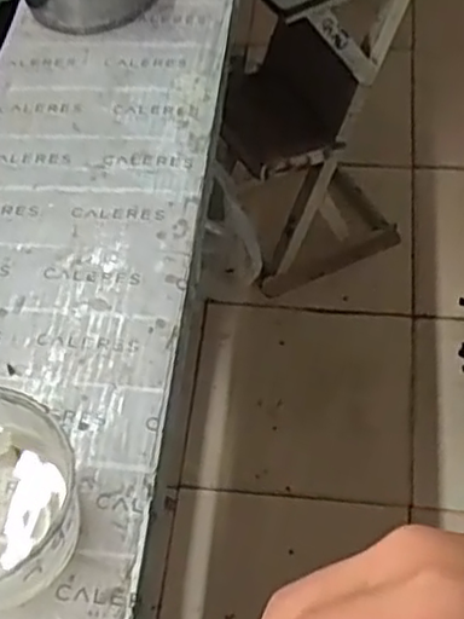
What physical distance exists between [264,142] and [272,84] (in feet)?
0.601

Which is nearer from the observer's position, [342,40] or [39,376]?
[39,376]

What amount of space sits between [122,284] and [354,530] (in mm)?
920

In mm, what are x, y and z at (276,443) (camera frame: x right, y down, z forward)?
(81, 245, 1463)

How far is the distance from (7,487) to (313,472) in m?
1.004

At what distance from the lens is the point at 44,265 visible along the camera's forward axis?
23.24 inches

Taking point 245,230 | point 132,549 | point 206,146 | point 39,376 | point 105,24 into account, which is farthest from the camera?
point 245,230

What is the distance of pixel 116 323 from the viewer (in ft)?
1.824

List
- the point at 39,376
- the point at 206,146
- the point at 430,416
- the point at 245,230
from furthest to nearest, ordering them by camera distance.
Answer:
the point at 430,416
the point at 245,230
the point at 206,146
the point at 39,376

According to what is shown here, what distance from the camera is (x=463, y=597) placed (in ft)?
0.844

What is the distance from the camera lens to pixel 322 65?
157.3 centimetres

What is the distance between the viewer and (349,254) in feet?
5.684

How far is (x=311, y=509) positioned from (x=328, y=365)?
311 mm

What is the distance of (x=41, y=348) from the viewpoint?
0.547 metres

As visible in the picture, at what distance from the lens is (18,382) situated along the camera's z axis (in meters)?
0.530

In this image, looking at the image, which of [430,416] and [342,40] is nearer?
[342,40]

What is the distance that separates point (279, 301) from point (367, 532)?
0.514m

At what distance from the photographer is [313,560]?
1.311m

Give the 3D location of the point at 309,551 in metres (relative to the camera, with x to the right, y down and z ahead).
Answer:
(0.131, 0.407, 1.326)

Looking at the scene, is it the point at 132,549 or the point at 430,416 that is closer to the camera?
the point at 132,549

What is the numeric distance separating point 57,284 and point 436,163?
1463 millimetres

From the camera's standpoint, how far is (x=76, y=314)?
560 millimetres

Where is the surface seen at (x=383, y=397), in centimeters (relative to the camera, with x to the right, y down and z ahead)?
(28.5, 16.7, 152.4)
